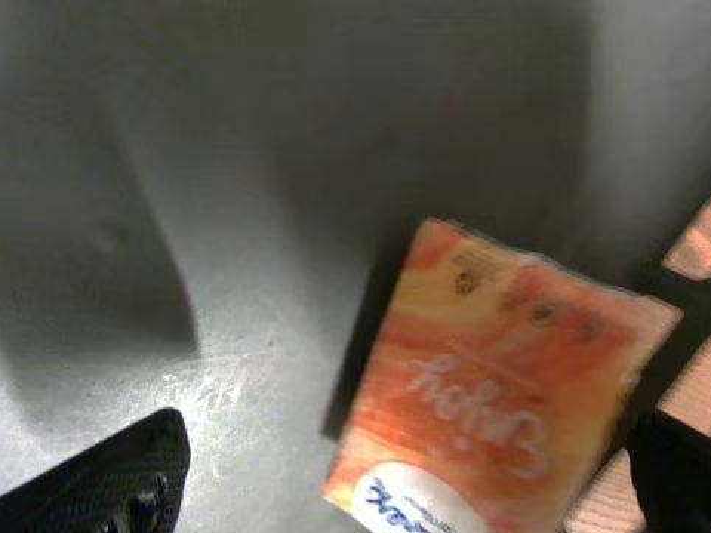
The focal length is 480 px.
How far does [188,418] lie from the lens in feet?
0.40

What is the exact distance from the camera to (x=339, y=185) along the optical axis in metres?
0.11

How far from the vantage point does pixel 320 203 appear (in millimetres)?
114

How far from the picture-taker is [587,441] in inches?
3.47

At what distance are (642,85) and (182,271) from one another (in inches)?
5.17

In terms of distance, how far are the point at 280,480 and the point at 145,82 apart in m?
0.10

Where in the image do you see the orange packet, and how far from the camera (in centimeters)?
(498,393), 9.5 centimeters

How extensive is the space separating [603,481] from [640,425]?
33 mm

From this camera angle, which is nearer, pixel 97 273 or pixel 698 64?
pixel 97 273

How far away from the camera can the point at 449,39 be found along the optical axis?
0.11 metres

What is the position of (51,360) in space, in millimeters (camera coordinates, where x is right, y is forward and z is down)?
(-64, 109, 20)

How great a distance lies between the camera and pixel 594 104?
0.13m

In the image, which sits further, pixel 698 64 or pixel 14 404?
pixel 698 64

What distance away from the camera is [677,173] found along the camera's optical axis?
0.13 meters

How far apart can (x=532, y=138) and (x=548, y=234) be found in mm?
28

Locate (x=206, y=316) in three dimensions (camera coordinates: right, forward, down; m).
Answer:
(-0.034, 0.115, 0.011)

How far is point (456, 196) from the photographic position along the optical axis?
12.3 centimetres
